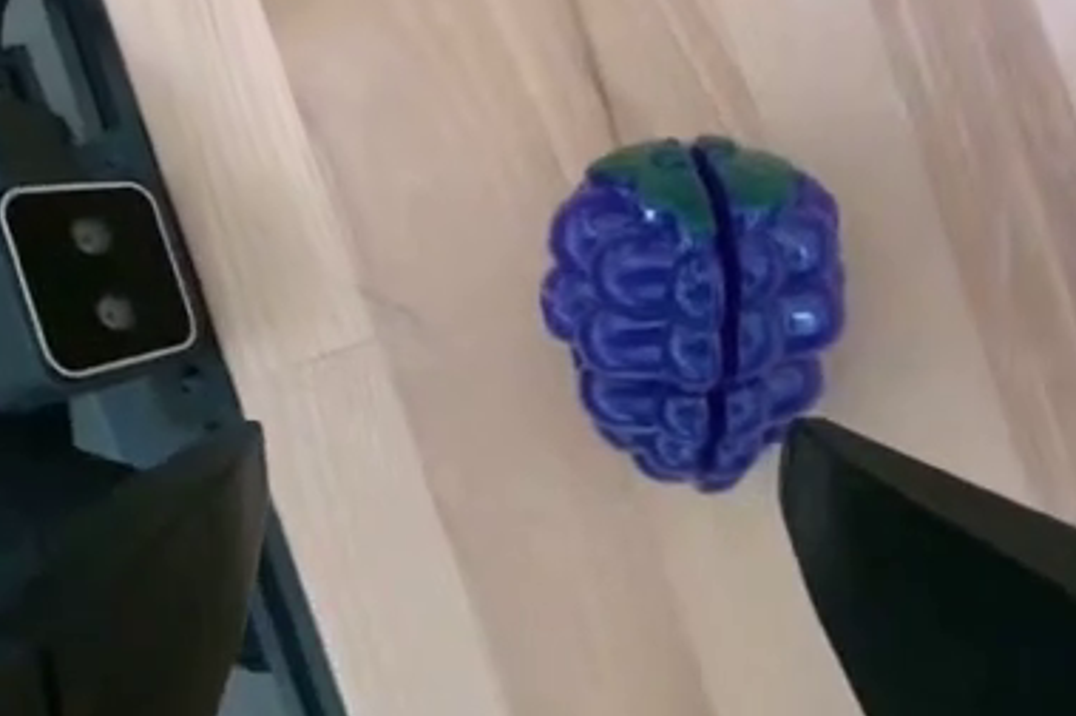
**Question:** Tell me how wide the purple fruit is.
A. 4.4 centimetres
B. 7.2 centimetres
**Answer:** A.

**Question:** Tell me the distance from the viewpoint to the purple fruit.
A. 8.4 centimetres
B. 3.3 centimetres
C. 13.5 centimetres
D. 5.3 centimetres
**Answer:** C.

